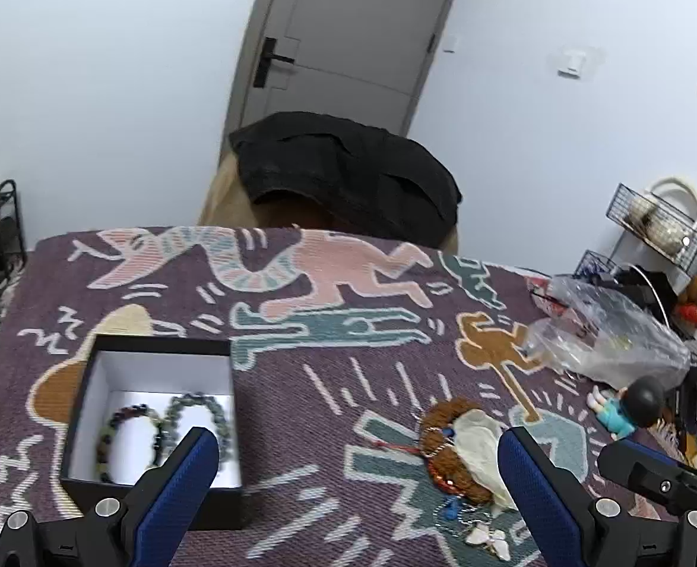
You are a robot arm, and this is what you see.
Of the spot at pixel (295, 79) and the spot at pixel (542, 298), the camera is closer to the spot at pixel (542, 298).
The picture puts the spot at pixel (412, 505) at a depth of 22.5 cm.
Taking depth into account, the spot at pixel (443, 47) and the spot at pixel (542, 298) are 146.8 cm apart.
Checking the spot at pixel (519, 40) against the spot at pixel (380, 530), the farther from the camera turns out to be the spot at pixel (519, 40).
